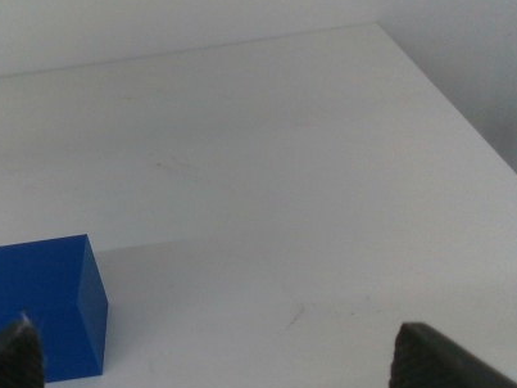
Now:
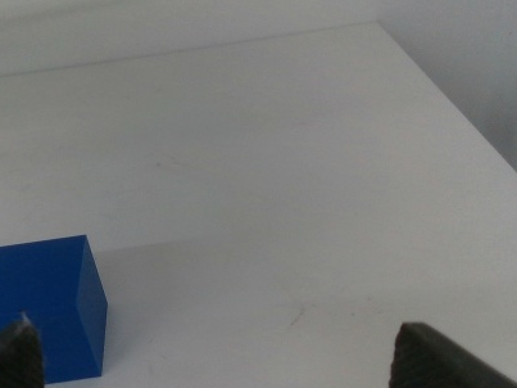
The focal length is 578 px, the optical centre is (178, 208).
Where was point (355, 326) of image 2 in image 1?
[355, 326]
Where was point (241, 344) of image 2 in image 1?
[242, 344]
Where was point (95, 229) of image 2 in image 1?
[96, 228]
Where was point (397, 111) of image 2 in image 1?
[396, 111]
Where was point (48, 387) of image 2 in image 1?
[48, 386]
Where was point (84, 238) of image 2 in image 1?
[84, 237]
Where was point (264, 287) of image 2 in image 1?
[265, 286]
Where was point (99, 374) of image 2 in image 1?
[100, 373]
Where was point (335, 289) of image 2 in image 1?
[335, 289]
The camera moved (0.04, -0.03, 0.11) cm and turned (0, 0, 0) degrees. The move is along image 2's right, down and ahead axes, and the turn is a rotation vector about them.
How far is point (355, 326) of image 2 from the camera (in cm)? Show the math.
Same point in image 1: (355, 326)
Lens distortion: small
Corrected for the turn = (355, 326) rotated by (0, 0, 0) degrees = (355, 326)
Parallax in x = 355 − 355 = 0 px, too small to triangulate
Depth by eye ≈ 27.9 cm
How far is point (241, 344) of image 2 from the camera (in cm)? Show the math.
Same point in image 1: (242, 344)
Lens distortion: small
Corrected for the turn = (242, 344) rotated by (0, 0, 0) degrees = (242, 344)
Parallax in x = 242 − 241 = 1 px, too small to triangulate
Depth by eye ≈ 28.1 cm
